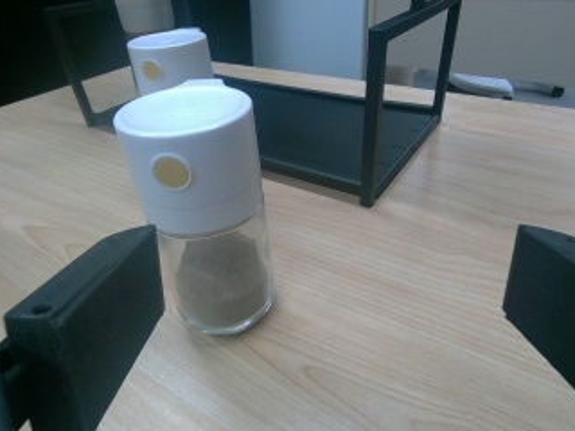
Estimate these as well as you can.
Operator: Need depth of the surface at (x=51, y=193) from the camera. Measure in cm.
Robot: 38.8 centimetres or so.
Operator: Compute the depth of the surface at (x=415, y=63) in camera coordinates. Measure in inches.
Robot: Estimated at 64.6 inches.
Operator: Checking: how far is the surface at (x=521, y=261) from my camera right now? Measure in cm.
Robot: That's 9.0 centimetres.
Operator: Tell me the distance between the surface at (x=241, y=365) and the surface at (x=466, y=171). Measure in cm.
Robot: It comes to 26.6 centimetres.
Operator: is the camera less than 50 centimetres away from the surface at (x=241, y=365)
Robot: yes
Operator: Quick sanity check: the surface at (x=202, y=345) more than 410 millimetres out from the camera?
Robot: no
